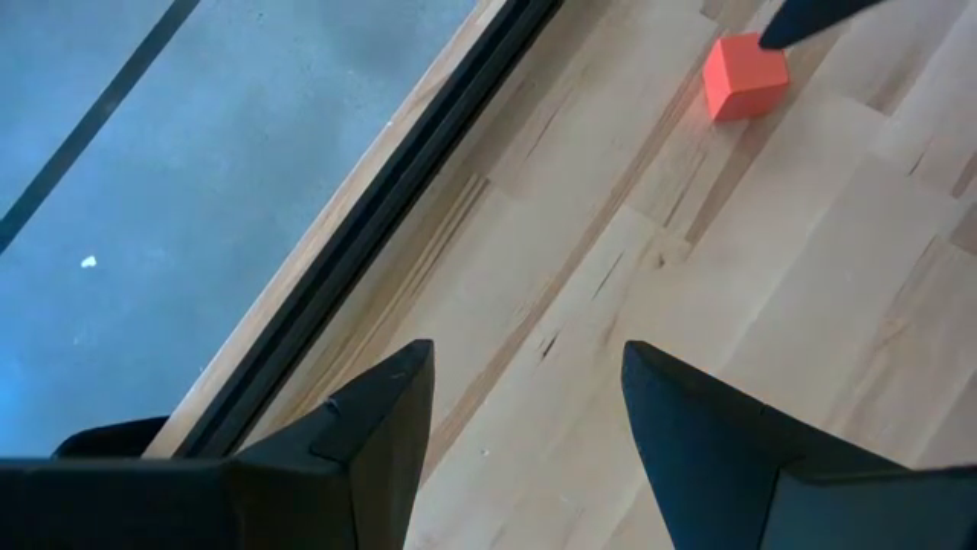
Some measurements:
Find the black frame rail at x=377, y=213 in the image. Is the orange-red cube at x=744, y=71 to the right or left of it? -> right
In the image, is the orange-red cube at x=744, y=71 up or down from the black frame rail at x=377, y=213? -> up
